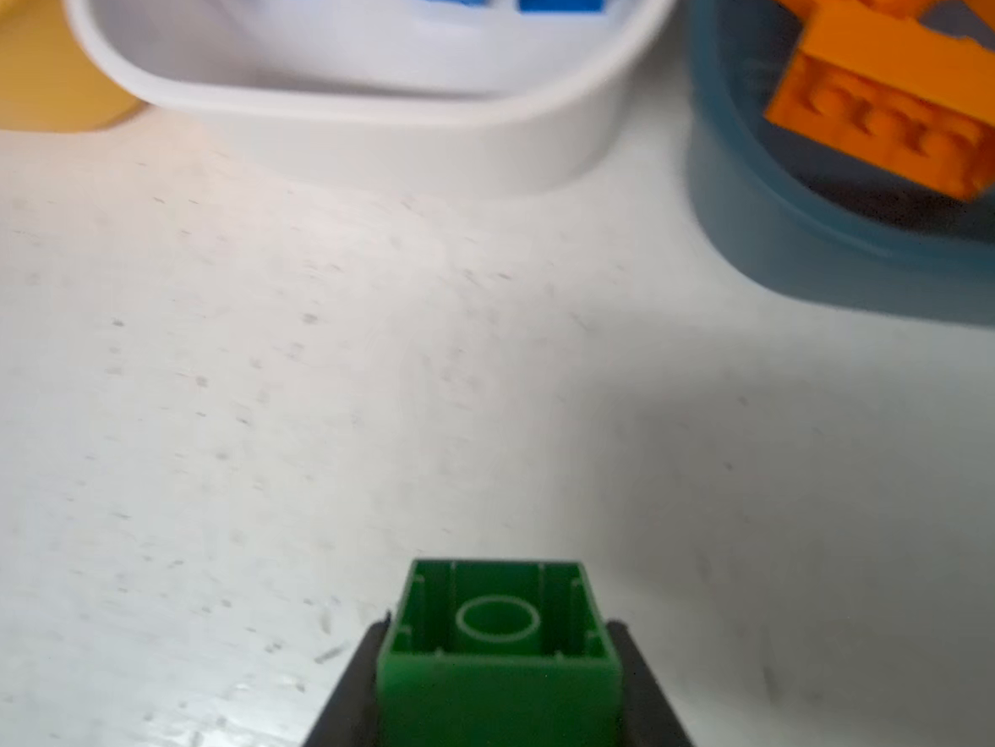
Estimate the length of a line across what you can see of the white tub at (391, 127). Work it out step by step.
Real size ≈ 15.3 cm
Edge pixels: (68, 10), (670, 10)
Apparent size = 670 - 68 = 602 px
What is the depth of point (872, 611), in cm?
15.2
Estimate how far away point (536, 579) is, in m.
0.095
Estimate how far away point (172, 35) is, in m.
0.181
